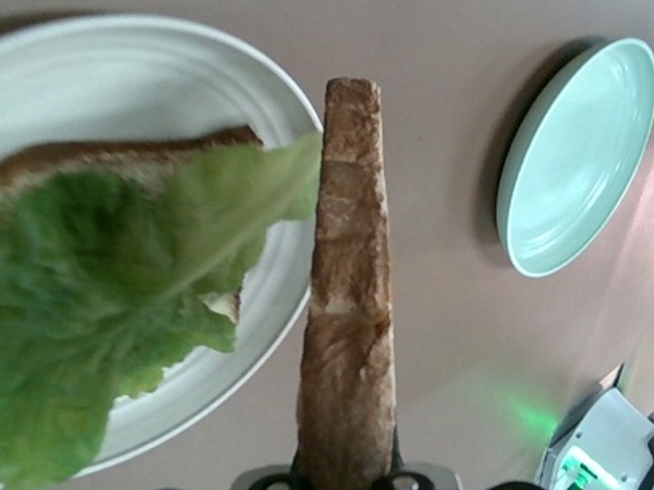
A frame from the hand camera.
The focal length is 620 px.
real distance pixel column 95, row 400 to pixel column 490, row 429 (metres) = 0.518
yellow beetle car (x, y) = Not in frame.
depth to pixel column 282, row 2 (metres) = 0.265
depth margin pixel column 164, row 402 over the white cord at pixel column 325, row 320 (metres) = Not in the image.
